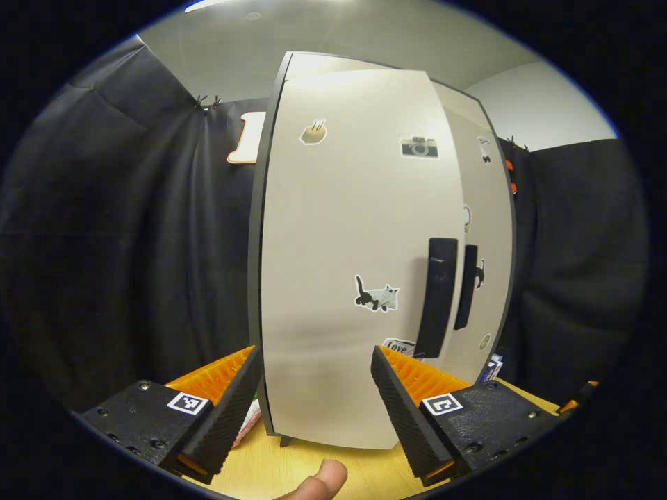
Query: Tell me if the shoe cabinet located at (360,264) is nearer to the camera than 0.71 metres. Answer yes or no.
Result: yes
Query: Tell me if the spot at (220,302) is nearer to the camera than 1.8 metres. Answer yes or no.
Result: yes
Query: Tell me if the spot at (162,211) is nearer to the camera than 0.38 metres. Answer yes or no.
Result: no
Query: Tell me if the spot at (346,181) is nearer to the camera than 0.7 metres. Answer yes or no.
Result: yes
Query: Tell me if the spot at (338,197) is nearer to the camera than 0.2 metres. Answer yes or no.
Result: no
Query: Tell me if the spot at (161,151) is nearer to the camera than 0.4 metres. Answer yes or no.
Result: no
